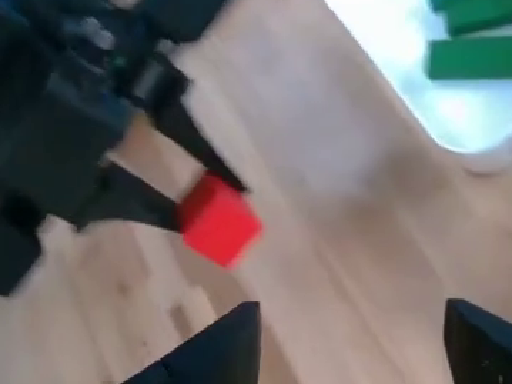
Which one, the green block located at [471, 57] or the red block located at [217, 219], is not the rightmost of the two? the red block
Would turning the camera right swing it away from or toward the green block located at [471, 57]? toward
